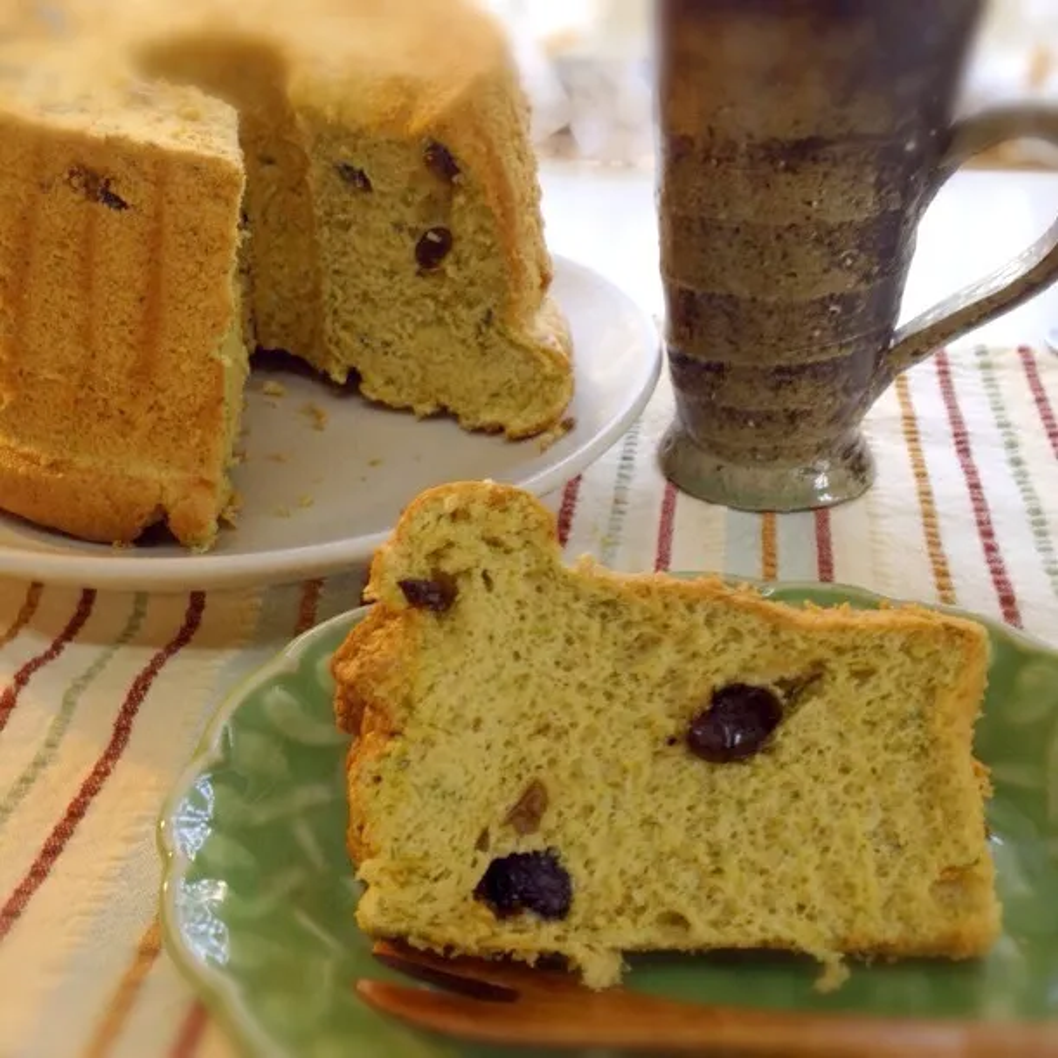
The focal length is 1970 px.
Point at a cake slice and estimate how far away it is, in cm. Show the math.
Location: (650, 759)
Endpoints: (338, 691), (982, 826)
Size in the image = sqrt((982 - 338)^2 + (826 - 691)^2) = 658 px
Physical size ≈ 9.3 cm
Distance from the camera = focal length * physical size / size in the image = 1970 * 9.3 / 658 = 27.8 cm
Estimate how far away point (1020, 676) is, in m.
0.303
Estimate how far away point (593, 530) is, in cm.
39.0
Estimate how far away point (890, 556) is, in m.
0.380
